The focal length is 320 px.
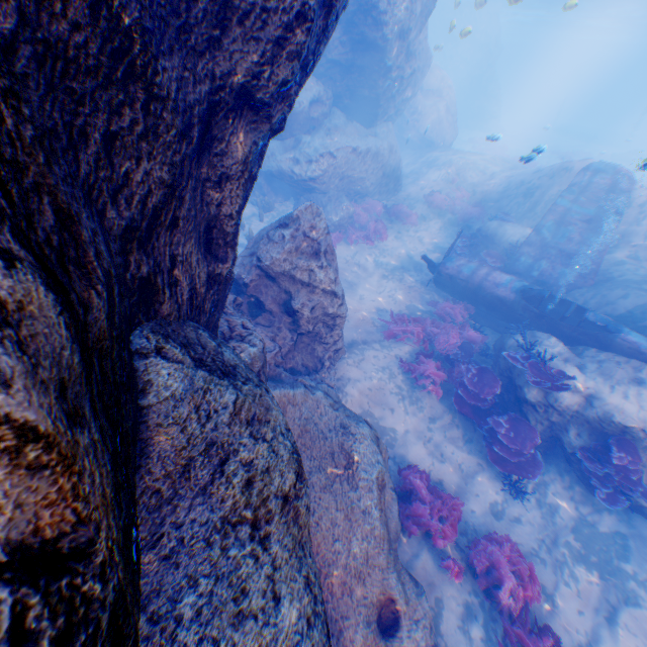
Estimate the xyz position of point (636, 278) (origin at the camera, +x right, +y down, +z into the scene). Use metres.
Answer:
(9.97, -1.43, 10.31)

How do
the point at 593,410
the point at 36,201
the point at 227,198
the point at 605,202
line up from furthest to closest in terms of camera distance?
the point at 605,202 → the point at 593,410 → the point at 227,198 → the point at 36,201

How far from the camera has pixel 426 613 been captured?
506cm

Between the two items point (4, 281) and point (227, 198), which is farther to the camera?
point (227, 198)

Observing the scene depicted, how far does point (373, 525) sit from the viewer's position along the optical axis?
4898 millimetres

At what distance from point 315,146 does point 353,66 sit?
4.18 m

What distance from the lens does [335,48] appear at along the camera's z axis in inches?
537

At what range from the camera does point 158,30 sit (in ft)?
7.32

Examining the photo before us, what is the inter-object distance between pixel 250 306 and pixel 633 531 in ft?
33.1

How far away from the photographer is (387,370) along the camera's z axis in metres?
9.58

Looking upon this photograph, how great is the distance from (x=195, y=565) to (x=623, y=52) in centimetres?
12248

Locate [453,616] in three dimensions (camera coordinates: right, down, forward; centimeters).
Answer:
(220, 495, 548)

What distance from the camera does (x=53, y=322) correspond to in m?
1.05

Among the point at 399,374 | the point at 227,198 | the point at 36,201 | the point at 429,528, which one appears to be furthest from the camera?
the point at 399,374

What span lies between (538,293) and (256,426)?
10.2 m

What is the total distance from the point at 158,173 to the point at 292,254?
4.44 meters

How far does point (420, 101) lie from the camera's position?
875 inches

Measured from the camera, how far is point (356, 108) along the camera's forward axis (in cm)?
1664

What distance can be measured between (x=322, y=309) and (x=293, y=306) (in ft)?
2.34

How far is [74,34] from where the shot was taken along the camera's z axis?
166 cm

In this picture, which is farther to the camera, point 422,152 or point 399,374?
point 422,152

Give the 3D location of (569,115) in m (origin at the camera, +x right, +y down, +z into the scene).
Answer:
(59.07, -49.85, 77.62)

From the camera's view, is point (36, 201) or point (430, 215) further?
point (430, 215)
